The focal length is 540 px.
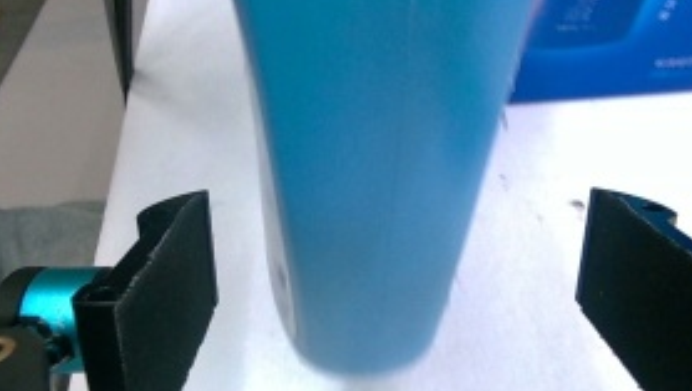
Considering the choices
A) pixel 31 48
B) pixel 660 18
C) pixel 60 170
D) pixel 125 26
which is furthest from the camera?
pixel 31 48

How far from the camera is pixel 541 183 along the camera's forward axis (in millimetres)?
305

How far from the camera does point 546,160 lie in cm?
31.6

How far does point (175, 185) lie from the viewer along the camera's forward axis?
30.2 centimetres

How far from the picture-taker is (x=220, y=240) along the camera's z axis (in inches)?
11.06

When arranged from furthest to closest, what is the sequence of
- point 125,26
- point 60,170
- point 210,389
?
point 60,170, point 125,26, point 210,389

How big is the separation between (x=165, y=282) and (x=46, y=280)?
0.053 feet

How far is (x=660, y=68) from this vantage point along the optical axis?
32.8 centimetres

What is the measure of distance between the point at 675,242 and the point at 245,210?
0.778 ft

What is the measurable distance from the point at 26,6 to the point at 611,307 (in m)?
1.79

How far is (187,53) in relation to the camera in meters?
0.38

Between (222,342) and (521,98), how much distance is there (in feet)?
0.75

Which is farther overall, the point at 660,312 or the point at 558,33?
the point at 558,33

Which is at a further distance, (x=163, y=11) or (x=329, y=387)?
(x=163, y=11)

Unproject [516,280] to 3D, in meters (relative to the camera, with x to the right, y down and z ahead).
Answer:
(0.084, 0.042, 0.267)

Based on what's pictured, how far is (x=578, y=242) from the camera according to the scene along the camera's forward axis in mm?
281

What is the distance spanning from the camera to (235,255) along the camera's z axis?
275mm

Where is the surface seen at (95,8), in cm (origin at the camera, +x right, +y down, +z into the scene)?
(-70.2, -52.4, 149.6)

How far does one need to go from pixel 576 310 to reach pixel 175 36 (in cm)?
31.6

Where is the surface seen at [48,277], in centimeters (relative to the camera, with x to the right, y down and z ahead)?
(-4.2, 1.2, 7.6)

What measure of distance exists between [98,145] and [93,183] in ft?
0.35

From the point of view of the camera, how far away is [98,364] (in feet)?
0.22

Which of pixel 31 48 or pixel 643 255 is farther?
pixel 31 48
